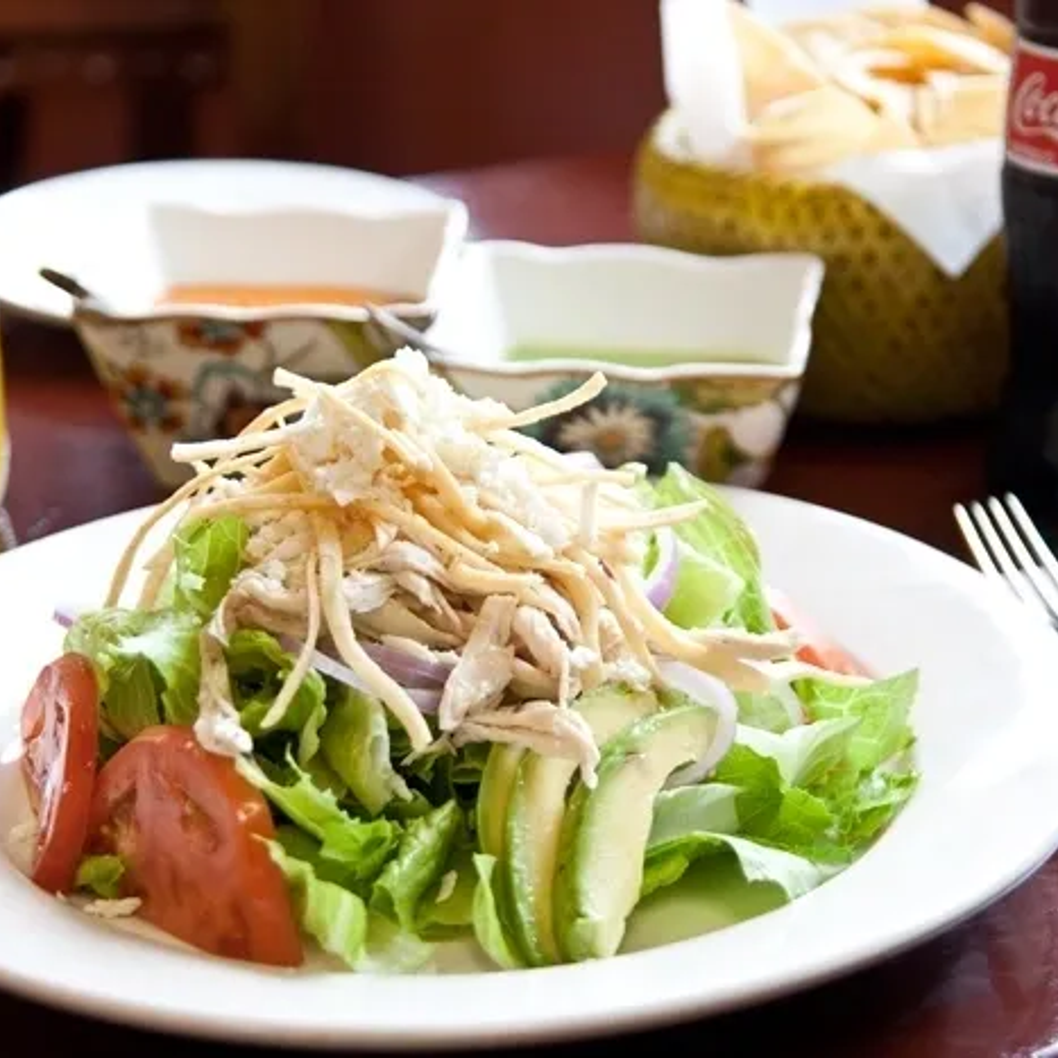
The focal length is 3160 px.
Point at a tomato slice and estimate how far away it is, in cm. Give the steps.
Position in the image: (195, 848)
Opposite edges: (125, 744), (277, 963)
Apparent size = √((277 - 125)² + (963 - 744)²) = 267 px
True size ≈ 6.1 cm
Depth = focal length × true size / apparent size = 3160 × 6.1 / 267 = 72.2 cm
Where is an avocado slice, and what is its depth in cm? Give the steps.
Position in the image: (549, 821)
Opposite edges: (517, 948), (603, 687)
Apparent size = √((603 - 517)² + (948 - 687)²) = 275 px
True size ≈ 6.3 cm
Depth = focal length × true size / apparent size = 3160 × 6.3 / 275 = 72.4 cm
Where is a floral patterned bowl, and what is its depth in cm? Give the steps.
Position in the image: (252, 345)
Opposite edges: (103, 381), (465, 223)
Apparent size = √((465 - 103)² + (381 - 223)²) = 395 px
True size ≈ 11.8 cm
Depth = focal length × true size / apparent size = 3160 × 11.8 / 395 = 94.4 cm
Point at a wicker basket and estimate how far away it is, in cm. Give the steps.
Position in the image: (864, 293)
Opposite edges: (637, 152), (995, 388)
Apparent size = √((995 - 637)² + (388 - 152)²) = 429 px
True size ≈ 13.3 cm
Depth = focal length × true size / apparent size = 3160 × 13.3 / 429 = 98.0 cm
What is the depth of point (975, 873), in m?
0.706
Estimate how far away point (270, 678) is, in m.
0.755
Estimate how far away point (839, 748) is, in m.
0.765
